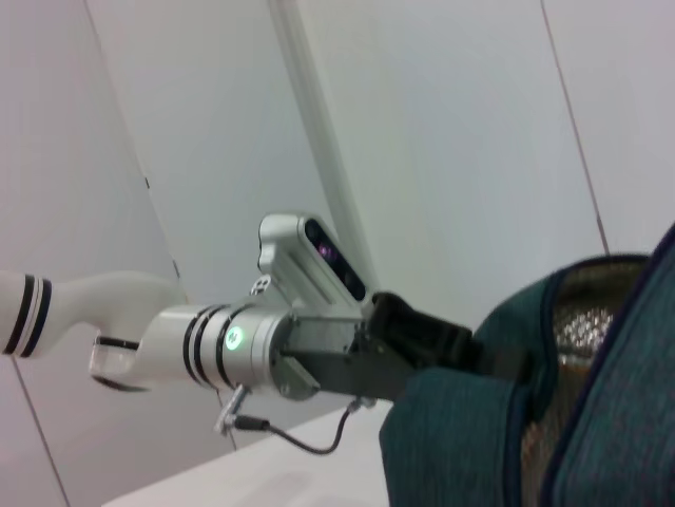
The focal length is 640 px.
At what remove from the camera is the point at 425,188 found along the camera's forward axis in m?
1.002

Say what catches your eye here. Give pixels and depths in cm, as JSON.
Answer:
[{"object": "bag", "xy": [464, 445], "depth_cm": 24.1}]

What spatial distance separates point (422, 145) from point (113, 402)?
92.9 centimetres

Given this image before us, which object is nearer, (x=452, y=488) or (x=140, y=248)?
(x=452, y=488)

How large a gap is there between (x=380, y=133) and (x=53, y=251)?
2.611 ft

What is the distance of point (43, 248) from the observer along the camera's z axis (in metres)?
1.414

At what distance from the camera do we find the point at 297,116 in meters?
1.440

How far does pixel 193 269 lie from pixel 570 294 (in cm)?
123.5

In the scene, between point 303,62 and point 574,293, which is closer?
point 574,293

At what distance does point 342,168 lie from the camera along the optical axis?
135.3 cm

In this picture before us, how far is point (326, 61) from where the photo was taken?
123.7 centimetres

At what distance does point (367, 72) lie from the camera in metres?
1.071

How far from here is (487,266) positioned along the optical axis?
89.5cm

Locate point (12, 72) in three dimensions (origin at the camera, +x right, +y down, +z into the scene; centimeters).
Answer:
(-71.2, -39.3, 138.0)

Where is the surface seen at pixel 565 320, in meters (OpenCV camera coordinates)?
(0.101, 0.030, 0.295)

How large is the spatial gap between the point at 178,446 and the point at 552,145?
3.682ft

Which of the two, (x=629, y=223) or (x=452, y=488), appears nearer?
(x=452, y=488)

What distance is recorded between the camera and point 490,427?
23.9 cm
